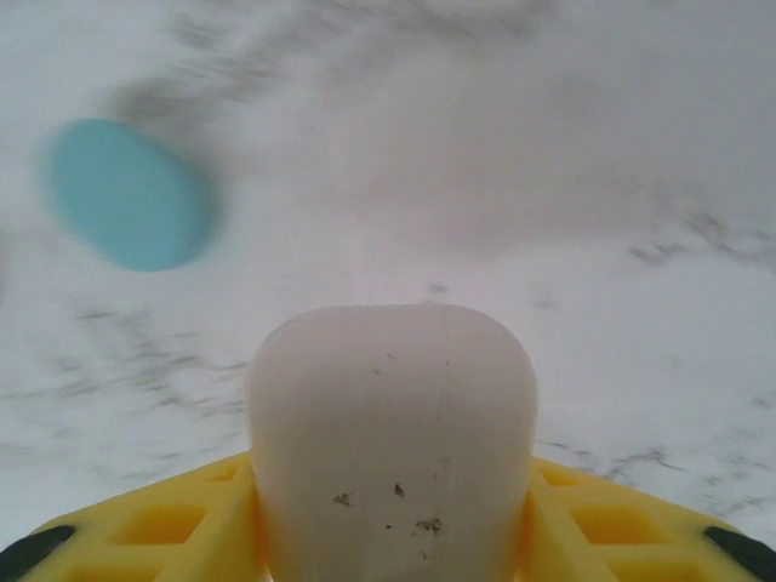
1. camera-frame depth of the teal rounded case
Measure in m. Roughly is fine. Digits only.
0.16
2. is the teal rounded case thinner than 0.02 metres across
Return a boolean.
False
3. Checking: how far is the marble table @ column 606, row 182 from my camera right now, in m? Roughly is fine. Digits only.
0.15
